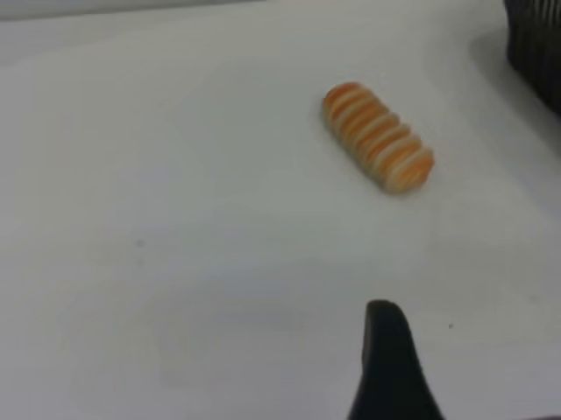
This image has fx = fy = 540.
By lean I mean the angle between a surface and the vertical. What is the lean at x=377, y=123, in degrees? 81
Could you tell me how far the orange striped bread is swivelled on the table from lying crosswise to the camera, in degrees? 56
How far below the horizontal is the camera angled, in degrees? 56
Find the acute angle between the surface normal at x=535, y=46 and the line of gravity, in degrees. 80
